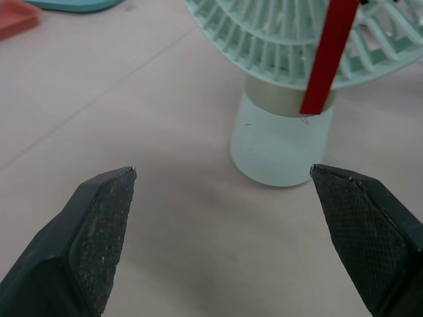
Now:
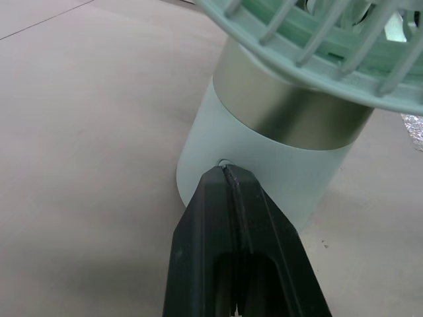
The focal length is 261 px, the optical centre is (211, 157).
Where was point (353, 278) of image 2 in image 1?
hidden
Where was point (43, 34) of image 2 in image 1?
[189, 49]
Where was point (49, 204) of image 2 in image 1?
[209, 146]
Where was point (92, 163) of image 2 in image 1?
[227, 128]
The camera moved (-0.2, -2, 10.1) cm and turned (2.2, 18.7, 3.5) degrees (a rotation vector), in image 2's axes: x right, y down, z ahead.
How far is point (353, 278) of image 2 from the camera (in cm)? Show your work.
Same point in image 1: hidden, so can't triangulate
Depth by eye ≈ 12.3 cm
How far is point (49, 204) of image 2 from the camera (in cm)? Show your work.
Same point in image 1: (209, 146)
Lens distortion: small
With the camera's turn undone = (209, 146) rotated by (-2.2, -18.7, -3.5) degrees = (120, 159)
Shift in x = 120 − 49 = 71 px
Pixels from centre = 120 − 211 = -91 px
Depth = (focal length × move right − pixels from centre × move ahead) ÷ shift = (261 × (-0.2) − (-91) × 10.1) ÷ 71 = (-52.2 − (-919.1)) ÷ 71 = 866.9 ÷ 71 = 12.2 cm
